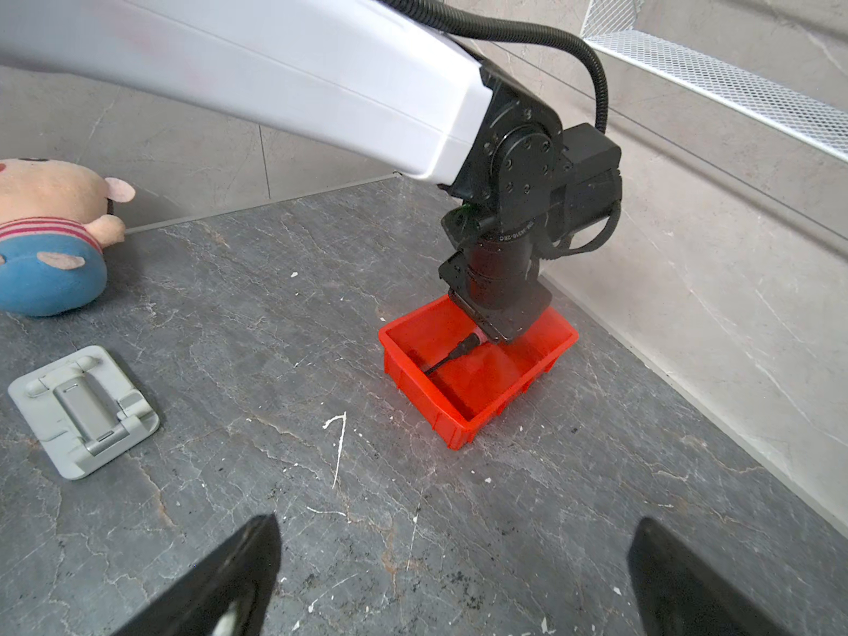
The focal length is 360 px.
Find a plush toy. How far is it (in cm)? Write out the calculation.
Location: (40, 224)
Edge pixels: (47, 160), (47, 315)
Span in the image = 315 - 160 = 155 px
True span ≈ 15.7 cm
Depth = focal length * true span / span in the image = 360 * 15.7 / 155 = 36.5 cm
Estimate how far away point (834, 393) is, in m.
0.394
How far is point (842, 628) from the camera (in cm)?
33.8
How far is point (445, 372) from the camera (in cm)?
41.7
